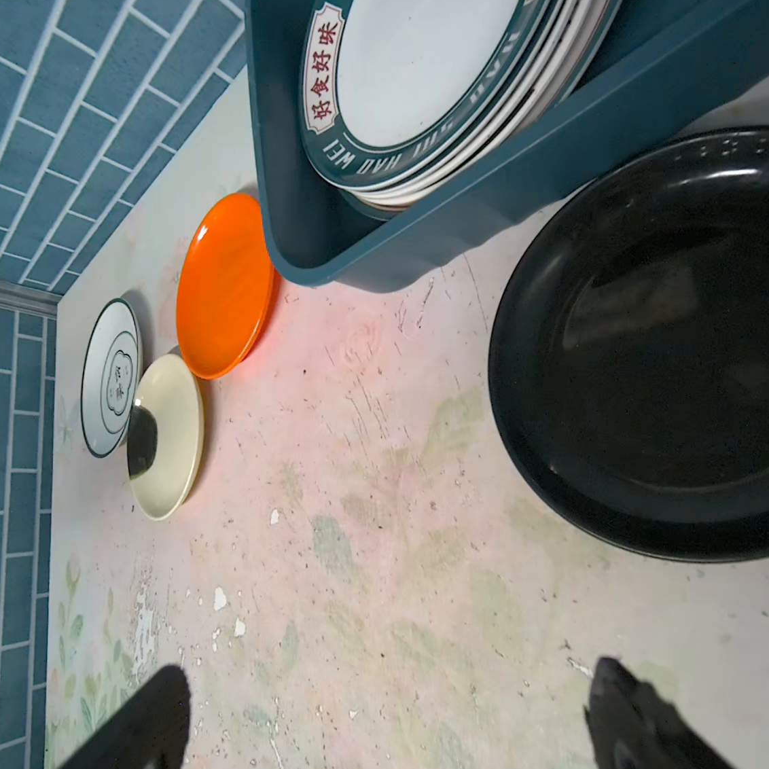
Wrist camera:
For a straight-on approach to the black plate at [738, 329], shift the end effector 14 cm right and 4 cm up.
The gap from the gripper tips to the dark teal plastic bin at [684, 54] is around 19 cm.
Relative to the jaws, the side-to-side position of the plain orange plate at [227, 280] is 13 cm left.
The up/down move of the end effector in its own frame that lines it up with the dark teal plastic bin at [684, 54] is 12 cm up.
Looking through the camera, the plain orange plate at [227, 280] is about 42 cm away.
